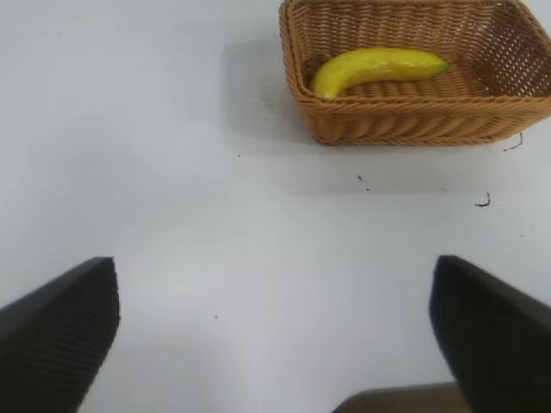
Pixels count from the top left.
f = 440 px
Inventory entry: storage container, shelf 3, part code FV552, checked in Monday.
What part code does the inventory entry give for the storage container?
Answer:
FV552
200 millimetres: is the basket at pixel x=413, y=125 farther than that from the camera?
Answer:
Yes
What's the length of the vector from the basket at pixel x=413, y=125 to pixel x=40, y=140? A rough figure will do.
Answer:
~314 millimetres
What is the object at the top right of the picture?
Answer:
A brown wicker basket.
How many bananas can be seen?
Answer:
There is one banana.
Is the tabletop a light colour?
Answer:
Yes, the tabletop is a pale whitish grey.
